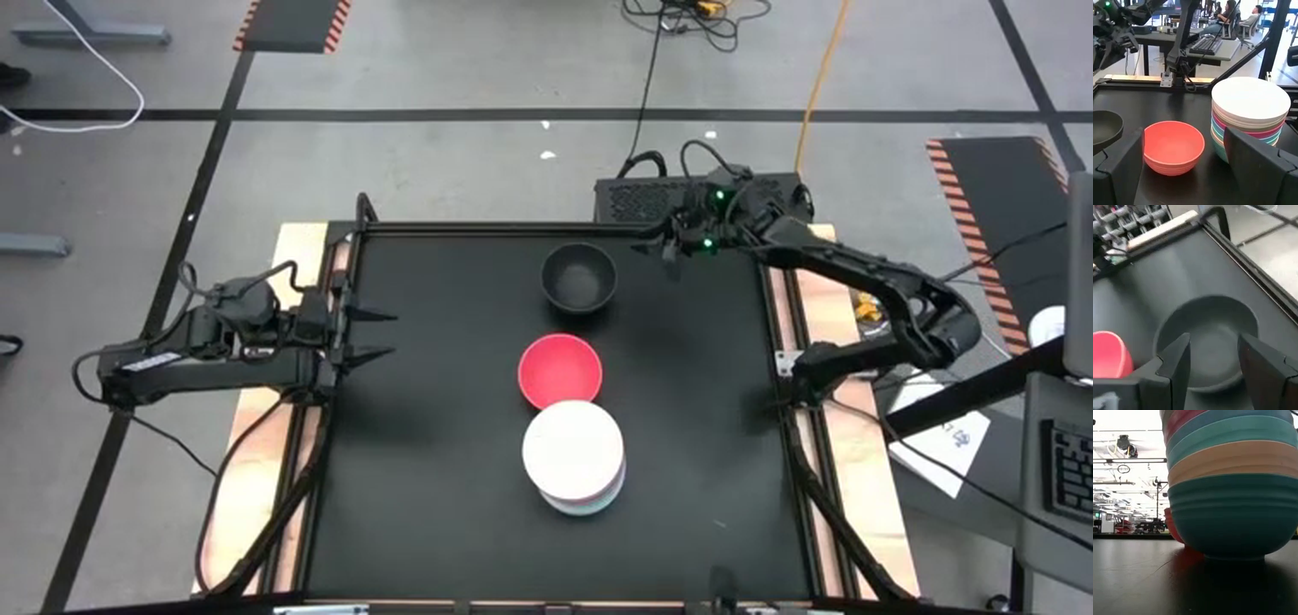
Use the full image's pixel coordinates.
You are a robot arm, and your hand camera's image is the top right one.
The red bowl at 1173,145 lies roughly 0.382 m from the fingertips.
